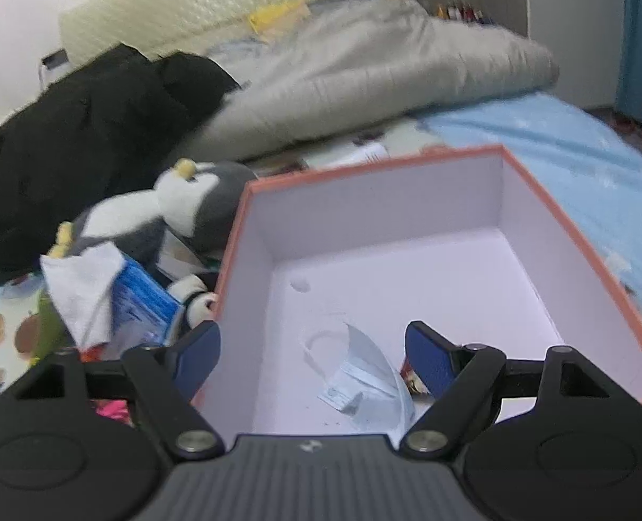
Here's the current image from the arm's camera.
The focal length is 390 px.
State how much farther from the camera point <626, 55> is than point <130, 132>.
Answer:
Roughly 84.4 cm
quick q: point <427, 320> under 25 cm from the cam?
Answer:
No
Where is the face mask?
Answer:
inside the open box
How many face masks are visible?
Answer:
One
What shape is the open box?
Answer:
The open box is rectangular with straight sides.
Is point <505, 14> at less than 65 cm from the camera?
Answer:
No
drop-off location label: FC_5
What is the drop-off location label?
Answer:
FC_5
